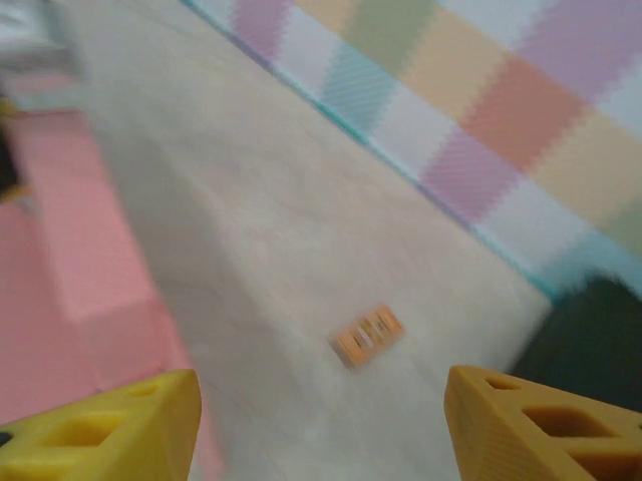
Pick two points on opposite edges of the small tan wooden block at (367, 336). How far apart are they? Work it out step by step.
Real size ≈ 3.1 cm
Opposite edges: (356, 320), (378, 353)
Size in the image = √((378 − 356)² + (353 − 320)²) = 40 px
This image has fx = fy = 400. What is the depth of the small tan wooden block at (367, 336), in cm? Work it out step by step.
Distance from the camera = focal length × real size ÷ size in the image = 400 × 3.1 ÷ 40 = 31.0 cm
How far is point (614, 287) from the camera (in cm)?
37.4
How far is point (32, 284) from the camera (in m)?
0.283
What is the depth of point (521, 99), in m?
0.379
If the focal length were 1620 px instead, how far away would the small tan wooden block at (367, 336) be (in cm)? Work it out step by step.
Distance from the camera = focal length × real size ÷ size in the image = 1620 × 3.1 ÷ 40 = 125.5 cm
